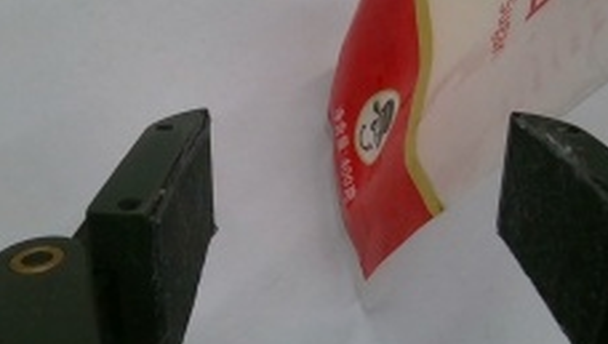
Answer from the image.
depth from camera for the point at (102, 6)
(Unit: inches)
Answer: 7.9 inches
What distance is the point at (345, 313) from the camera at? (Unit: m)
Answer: 0.178 metres
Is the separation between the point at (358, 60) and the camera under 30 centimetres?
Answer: Yes
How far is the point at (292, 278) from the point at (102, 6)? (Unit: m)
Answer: 0.115 metres
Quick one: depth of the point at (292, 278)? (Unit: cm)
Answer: 17.8 centimetres
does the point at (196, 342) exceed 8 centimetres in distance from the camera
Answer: Yes
